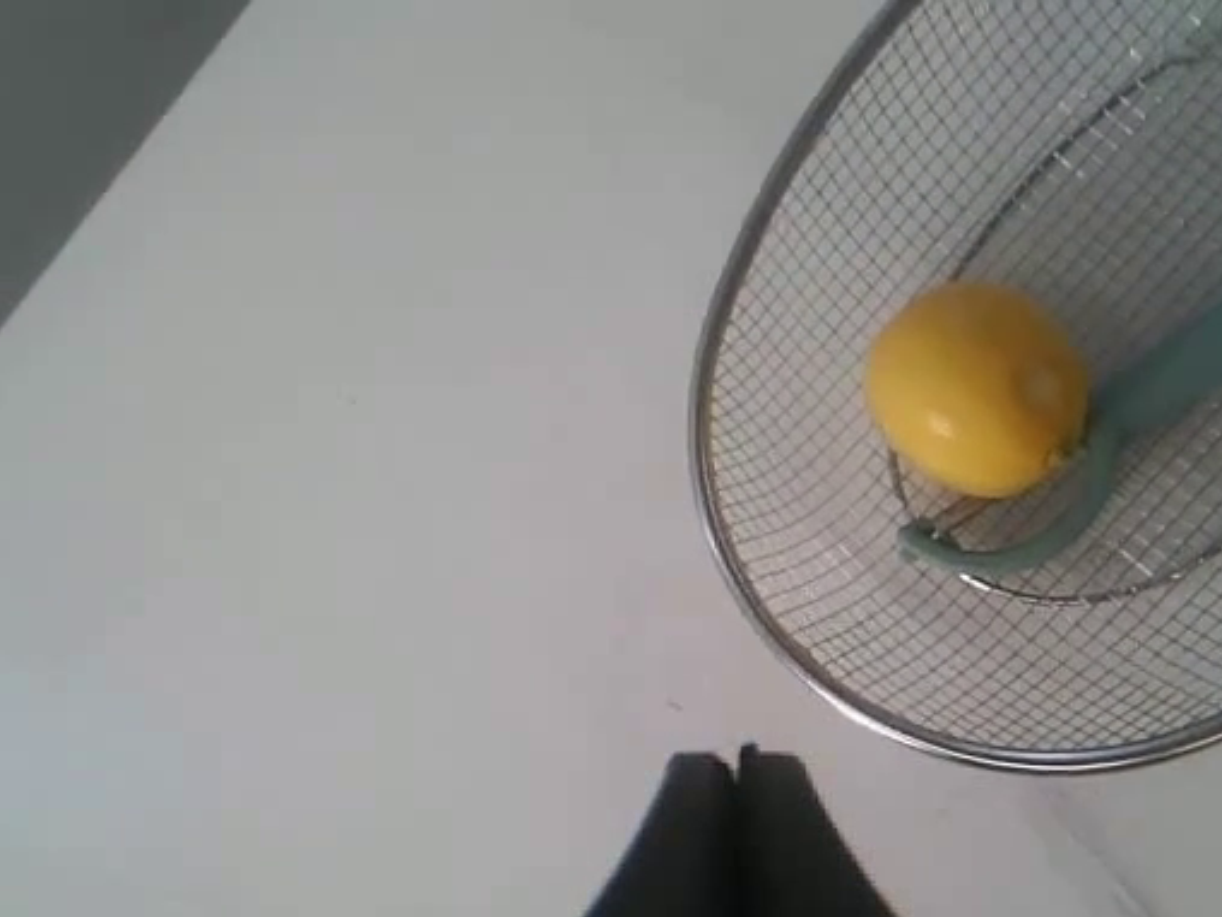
Should the operator aim the camera further right or left to frame the lemon in the middle? Answer: Right
To find the lemon in a copy of this photo rotated 180 degrees, should you look on the right or left? Answer: Left
